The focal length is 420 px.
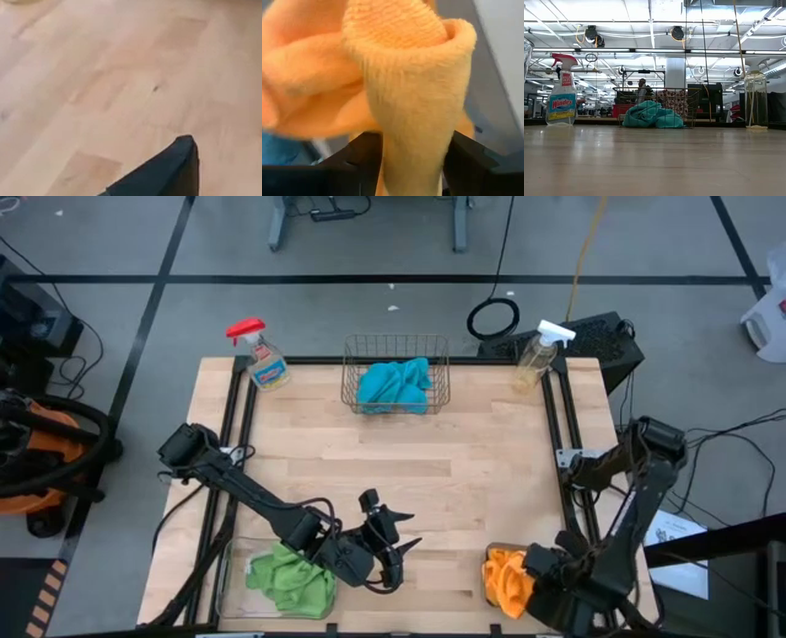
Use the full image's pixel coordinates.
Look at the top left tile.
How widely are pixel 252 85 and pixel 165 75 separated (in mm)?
94

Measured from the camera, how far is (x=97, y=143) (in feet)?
1.337

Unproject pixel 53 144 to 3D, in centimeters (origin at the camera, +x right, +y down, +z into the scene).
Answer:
(-6.8, 4.4, 42.1)

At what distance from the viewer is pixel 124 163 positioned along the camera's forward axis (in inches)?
15.07

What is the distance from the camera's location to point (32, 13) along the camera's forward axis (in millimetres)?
602

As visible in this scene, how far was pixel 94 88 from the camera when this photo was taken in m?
0.464

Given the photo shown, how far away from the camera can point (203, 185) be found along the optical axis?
345 millimetres

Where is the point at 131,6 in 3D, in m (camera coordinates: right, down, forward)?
(0.002, -0.119, 0.562)

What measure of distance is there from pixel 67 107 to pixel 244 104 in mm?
179

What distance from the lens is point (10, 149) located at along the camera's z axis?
17.01 inches

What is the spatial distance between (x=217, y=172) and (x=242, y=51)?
0.525 feet

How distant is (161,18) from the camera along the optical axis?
1.733ft

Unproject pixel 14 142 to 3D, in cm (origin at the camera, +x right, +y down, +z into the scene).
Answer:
(-10.5, 4.2, 43.6)

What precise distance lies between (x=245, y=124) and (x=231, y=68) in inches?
3.13

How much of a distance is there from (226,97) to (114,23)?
198mm

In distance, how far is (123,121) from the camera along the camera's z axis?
41.9cm

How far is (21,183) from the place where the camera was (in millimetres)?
397
